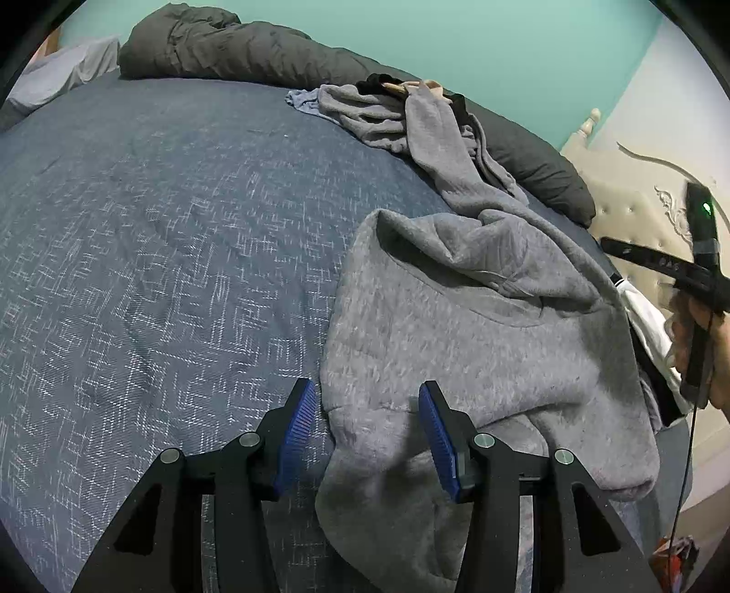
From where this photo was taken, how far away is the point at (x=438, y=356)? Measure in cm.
19.5 centimetres
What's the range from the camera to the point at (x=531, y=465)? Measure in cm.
6.6 centimetres
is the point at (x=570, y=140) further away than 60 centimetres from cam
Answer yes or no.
yes
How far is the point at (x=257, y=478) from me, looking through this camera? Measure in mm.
63 millimetres
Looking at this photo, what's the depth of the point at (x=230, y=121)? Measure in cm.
32.8 centimetres
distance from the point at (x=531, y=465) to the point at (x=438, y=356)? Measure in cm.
12.9 centimetres
